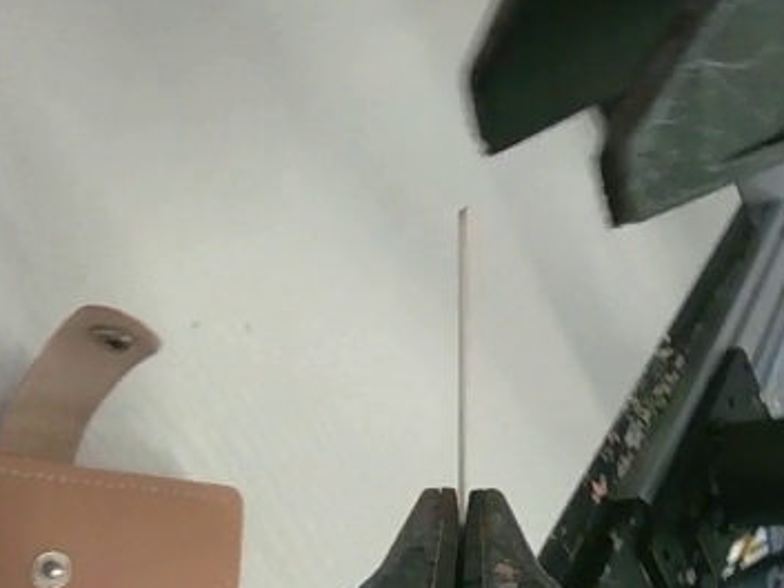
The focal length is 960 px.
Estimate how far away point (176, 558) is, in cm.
24.1
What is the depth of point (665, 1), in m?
0.149
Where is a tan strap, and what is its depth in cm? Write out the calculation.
Pixel: (103, 342)
Edges: (36, 360), (98, 407)
Span in the image = √((98 - 36)² + (407 - 360)²) = 78 px
Real span ≈ 1.9 cm
Depth = focal length × real span / span in the image = 960 × 1.9 / 78 = 23.4 cm
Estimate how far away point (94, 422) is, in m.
0.260
